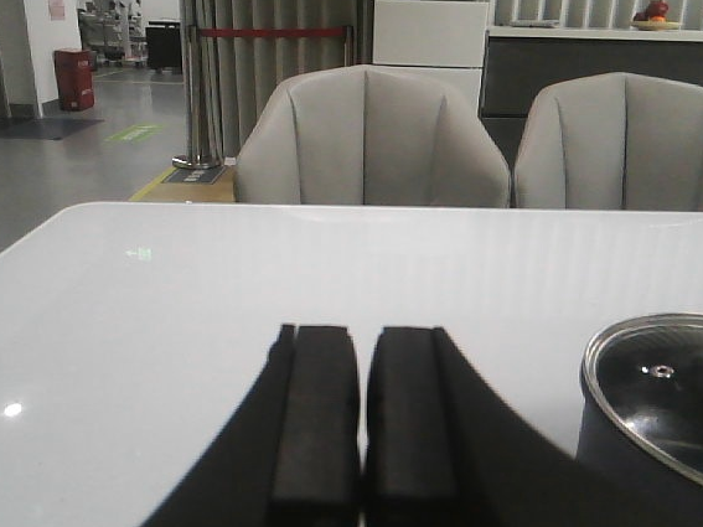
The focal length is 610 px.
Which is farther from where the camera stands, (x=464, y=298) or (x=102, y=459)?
(x=464, y=298)

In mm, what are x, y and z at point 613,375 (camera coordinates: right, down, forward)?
(161, 68, 379)

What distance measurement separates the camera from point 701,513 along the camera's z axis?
0.258m

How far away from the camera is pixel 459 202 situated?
1.094 m

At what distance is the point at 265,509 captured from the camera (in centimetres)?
6.8

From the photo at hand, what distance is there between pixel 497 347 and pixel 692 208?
0.810 metres

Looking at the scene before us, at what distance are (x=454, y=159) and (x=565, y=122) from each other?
23.3 cm

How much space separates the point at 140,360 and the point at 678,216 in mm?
747

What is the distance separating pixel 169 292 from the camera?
0.608m

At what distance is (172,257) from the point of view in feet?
2.250

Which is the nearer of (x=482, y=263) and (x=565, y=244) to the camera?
(x=482, y=263)

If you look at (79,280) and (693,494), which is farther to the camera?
(79,280)

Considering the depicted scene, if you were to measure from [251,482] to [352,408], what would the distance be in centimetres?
2.3

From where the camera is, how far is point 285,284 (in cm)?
62.8

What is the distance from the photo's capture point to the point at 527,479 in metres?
0.070

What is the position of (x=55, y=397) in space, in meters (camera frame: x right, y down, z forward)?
(-0.211, 0.095, 0.448)

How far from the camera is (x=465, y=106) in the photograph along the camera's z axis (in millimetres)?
1116

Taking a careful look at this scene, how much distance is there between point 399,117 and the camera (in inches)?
44.45

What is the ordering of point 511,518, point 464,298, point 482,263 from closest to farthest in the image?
point 511,518
point 464,298
point 482,263

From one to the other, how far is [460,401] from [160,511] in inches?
1.66

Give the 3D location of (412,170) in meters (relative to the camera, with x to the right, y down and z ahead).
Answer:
(0.114, -0.175, 1.133)

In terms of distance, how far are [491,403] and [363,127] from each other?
109.9 cm

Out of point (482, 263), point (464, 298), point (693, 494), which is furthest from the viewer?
point (482, 263)
